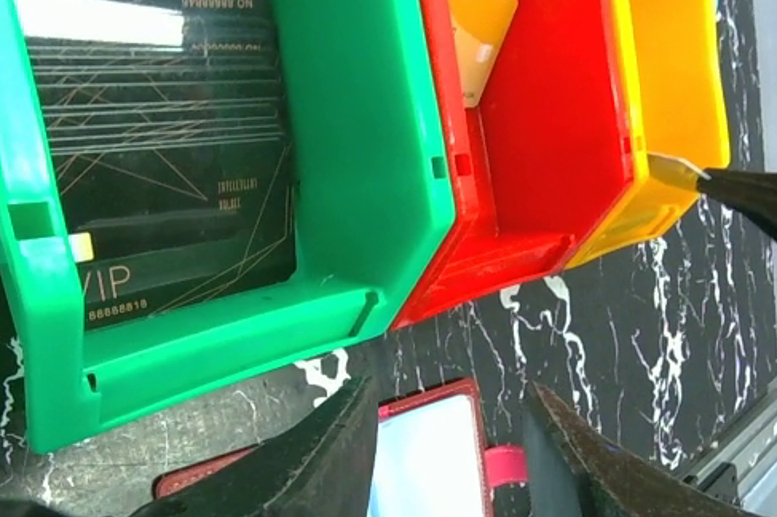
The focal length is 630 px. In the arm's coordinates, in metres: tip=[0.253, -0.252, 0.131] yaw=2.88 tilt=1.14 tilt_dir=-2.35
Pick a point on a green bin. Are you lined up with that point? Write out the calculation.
Green bin: pixel (374, 198)
Where the gripper would land, going straight down: (265, 379)
Error right in the picture: about 0.026 m
Error up in the picture: about 0.061 m
Picture right, in the arm's axes = (cos(yaw), sin(yaw)) = (cos(2.88), sin(2.88)) = (-0.966, 0.259)
Picture up, in the arm's axes = (-sin(yaw), cos(yaw)) = (-0.259, -0.966)
Move = error right * picture right + error up * picture up = 0.026 * (-0.966, 0.259) + 0.061 * (-0.259, -0.966) = (-0.041, -0.052) m
Goal = tip + move = (0.253, -0.252) + (-0.041, -0.052) = (0.212, -0.304) m
Distance to move = sqrt((-0.041)^2 + (-0.052)^2) = 0.066 m
Lined up (within 0.02 m)? 0.066 >= 0.02, so no
